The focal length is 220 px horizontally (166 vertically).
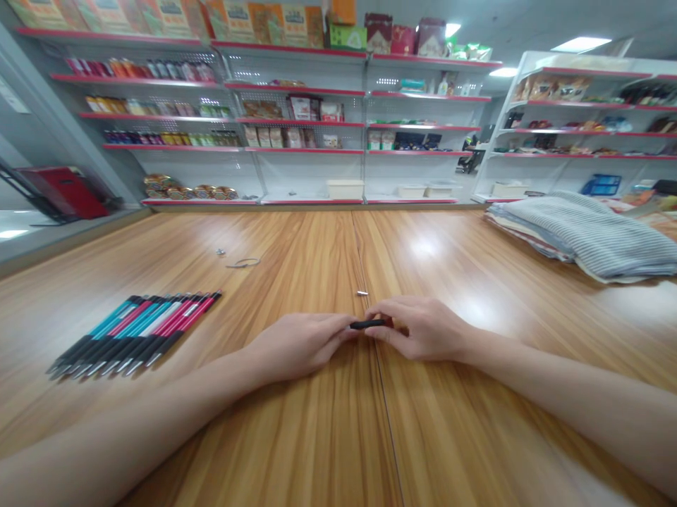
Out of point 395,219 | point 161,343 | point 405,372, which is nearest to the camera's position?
point 405,372

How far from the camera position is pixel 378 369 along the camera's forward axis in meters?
0.236

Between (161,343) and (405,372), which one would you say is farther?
(161,343)

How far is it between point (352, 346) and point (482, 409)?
0.150 metres

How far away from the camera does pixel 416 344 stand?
21.5cm

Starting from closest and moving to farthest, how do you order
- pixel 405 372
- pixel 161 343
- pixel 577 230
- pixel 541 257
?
pixel 405 372, pixel 161 343, pixel 577 230, pixel 541 257

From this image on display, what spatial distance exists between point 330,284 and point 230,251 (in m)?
0.257

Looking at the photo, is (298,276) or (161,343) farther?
(298,276)

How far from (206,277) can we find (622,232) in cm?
79.4

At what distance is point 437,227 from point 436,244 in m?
0.128

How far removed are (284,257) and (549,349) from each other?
0.464m

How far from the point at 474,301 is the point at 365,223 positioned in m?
0.407

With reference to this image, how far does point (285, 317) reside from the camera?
0.259 metres

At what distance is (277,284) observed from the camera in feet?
1.276

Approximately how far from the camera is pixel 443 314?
0.725 feet

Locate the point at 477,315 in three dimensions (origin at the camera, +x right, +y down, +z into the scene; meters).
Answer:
(0.201, 0.118, 0.290)

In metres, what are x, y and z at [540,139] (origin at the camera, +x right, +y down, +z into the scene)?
(2.291, -1.726, 2.186)

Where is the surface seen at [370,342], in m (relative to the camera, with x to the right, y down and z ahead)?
(0.041, 0.147, 0.267)

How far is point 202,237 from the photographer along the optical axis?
1.883 feet

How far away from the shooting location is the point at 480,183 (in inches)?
105.87

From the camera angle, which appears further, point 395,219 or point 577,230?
point 395,219

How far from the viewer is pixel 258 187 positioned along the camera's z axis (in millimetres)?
2830

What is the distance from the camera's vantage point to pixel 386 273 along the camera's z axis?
0.398 meters
